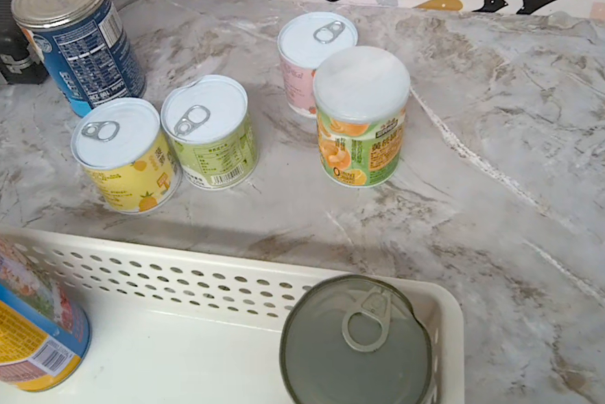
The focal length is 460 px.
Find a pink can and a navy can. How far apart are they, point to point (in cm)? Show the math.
Pink can: at (317, 34), depth ≈ 43.7 cm
Navy can: at (66, 14), depth ≈ 40.4 cm
Offset in the image plane ≈ 22.1 cm
Depth offset = 43.7 − 40.4 = 3.3 cm
Distance = √(offset in the image plane² + depth offset²) = √(22.1² + 3.3²) = 22.3 cm
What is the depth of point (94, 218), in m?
0.419
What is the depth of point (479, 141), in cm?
42.6
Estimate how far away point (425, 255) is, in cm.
36.8
